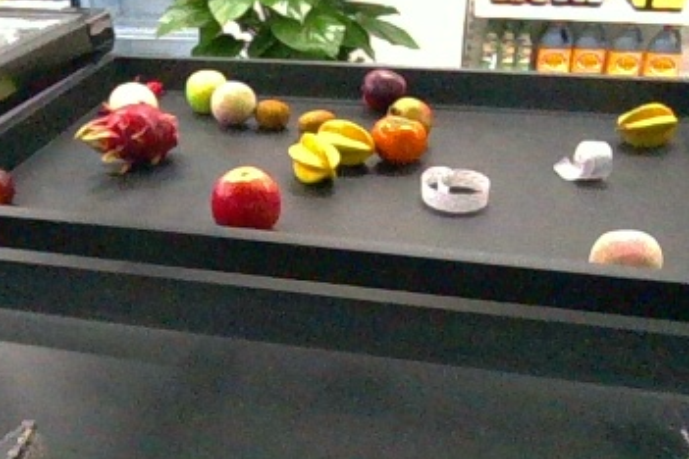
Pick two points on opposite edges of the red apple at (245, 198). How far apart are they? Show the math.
Real size ≈ 9.5 cm
Endpoints: (211, 198), (281, 198)
Size in pixels = 281 - 211 = 70 px
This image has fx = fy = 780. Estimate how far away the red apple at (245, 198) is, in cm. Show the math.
Depth = focal length × real size / size in pixels = 780 × 9.5 / 70 = 105.9 cm
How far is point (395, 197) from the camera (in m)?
1.160
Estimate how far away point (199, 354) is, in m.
0.820
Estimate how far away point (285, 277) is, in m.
0.922
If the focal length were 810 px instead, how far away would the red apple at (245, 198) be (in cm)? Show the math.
Depth = focal length × real size / size in pixels = 810 × 9.5 / 70 = 109.9 cm
